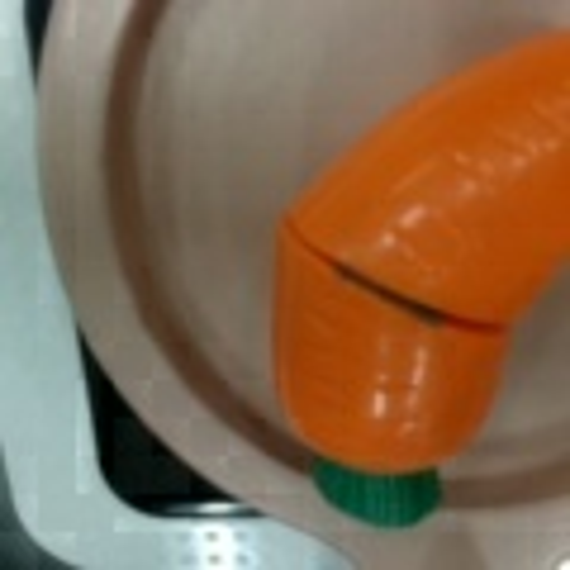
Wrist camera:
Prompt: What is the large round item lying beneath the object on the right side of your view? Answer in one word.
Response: Plate

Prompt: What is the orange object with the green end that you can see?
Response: It looks like a toy carrot.

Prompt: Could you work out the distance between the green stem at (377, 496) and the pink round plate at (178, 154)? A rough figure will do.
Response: About 0.06 m.

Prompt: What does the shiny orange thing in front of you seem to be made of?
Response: It seems to be made of plastic.

